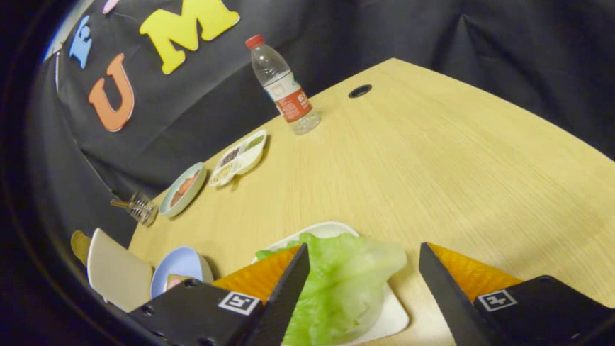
Along the depth axis, the compartmented condiment dish at (241,157) lies beyond the leafy greens at (343,284) by 14.1 in.
Along the depth axis, the spot at pixel (204,54) lies beyond the spot at pixel (242,291) by 21.1 in.
Along the depth axis, the spot at pixel (289,166) lies beyond the spot at pixel (452,167) by 7.5 in.
Along the depth axis, the spot at pixel (191,64) lies beyond the spot at pixel (493,162) by 18.8 in.
Measured from the camera, the spot at pixel (473,94) is 9.8 in away.
distance from the compartmented condiment dish at (241,157) to the leafy greens at (343,284) is roughly 16.6 in
A string stretched from the spot at pixel (493,162) to the spot at pixel (191,64) would measure 34.8 in.
